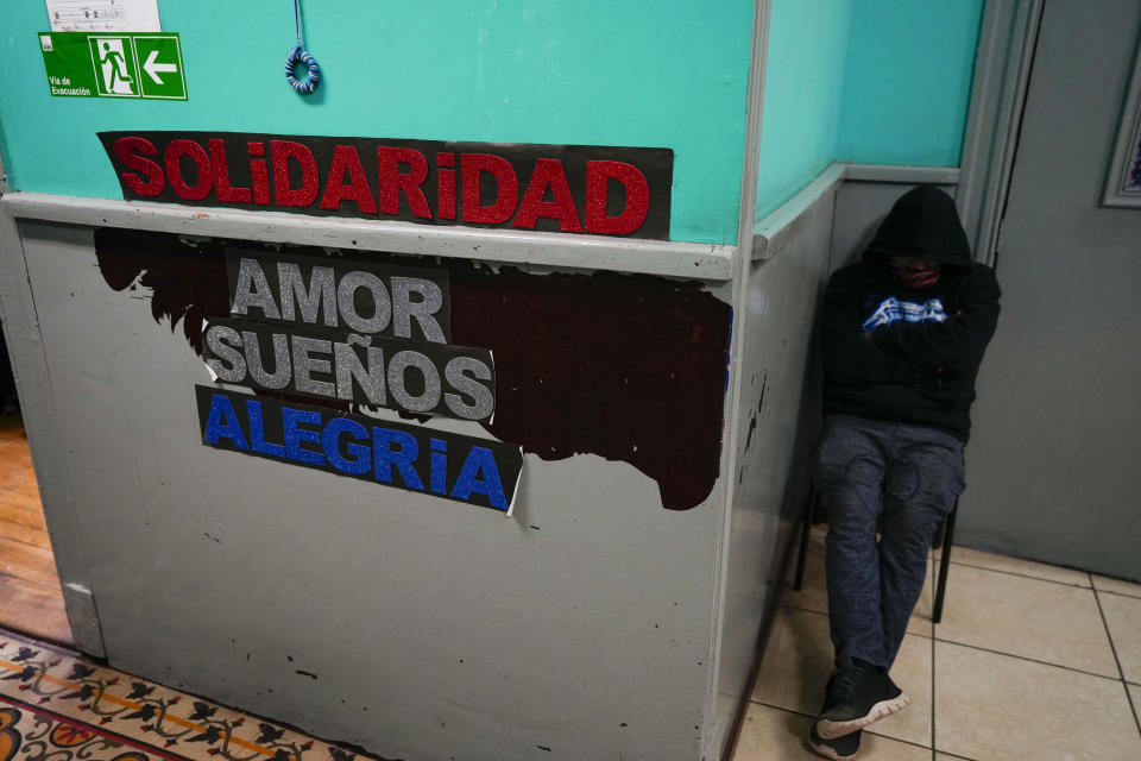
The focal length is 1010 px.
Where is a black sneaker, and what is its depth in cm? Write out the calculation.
Position in the image: (857, 698)
Endpoints: (815, 727), (889, 677)
Size in pixels = sqrt((889 - 815)^2 + (727 - 677)^2) = 89 px
Actual size ≈ 23.3 cm
Distance = focal length * actual size / size in pixels = 1010 * 23.3 / 89 = 264.4 cm
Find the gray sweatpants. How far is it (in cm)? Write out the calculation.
Position in the image: (908, 524)
Endpoints: (865, 660), (892, 422)
Size in pixels = sqrt((892 - 865)^2 + (660 - 422)^2) = 240 px
Actual size ≈ 67.0 cm
Distance = focal length * actual size / size in pixels = 1010 * 67.0 / 240 = 282.0 cm
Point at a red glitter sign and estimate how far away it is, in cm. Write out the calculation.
Position in the image: (403, 180)
Endpoints: (108, 156), (669, 194)
Size in pixels = sqrt((669 - 108)^2 + (194 - 156)^2) = 562 px
Actual size ≈ 117.0 cm
Distance = focal length * actual size / size in pixels = 1010 * 117.0 / 562 = 210.3 cm
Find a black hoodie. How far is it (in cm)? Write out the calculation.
Position in the image: (911, 324)
Endpoints: (892, 419), (937, 188)
Size in pixels = sqrt((937 - 892)^2 + (419 - 188)^2) = 235 px
Actual size ≈ 68.7 cm
Distance = focal length * actual size / size in pixels = 1010 * 68.7 / 235 = 295.3 cm
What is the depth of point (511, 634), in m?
2.337
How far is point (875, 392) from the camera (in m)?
2.972
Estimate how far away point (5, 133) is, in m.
2.463
